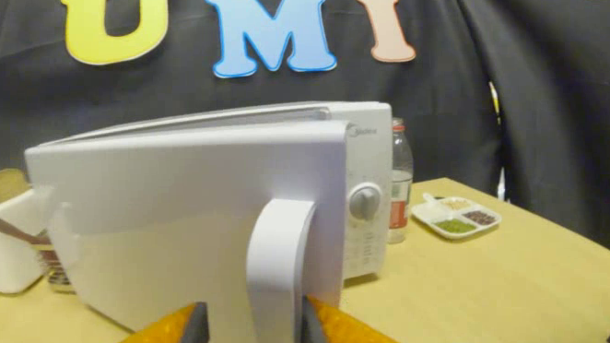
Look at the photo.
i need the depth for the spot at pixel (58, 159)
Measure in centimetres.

I'd estimate 17.8 centimetres.

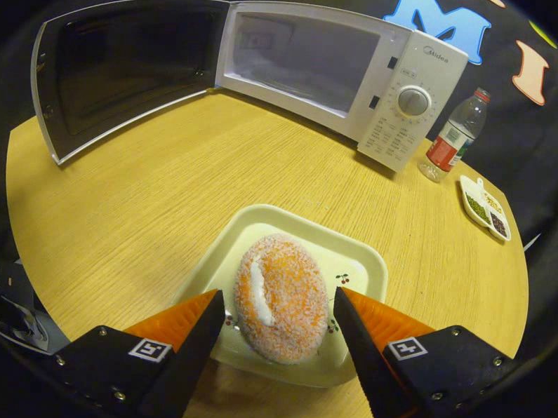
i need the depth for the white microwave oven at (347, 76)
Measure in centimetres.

I'd estimate 28.0 centimetres.

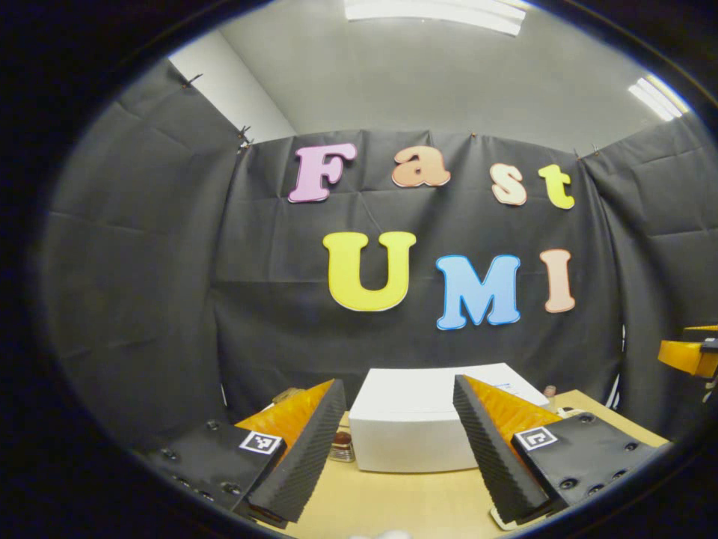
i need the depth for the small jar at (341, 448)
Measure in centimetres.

I'd estimate 46.2 centimetres.

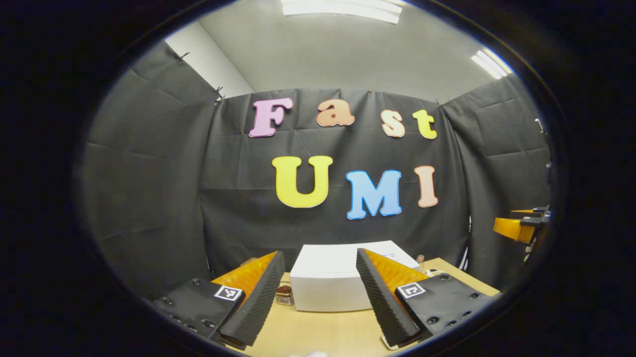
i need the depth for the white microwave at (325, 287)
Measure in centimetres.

I'd estimate 39.9 centimetres.

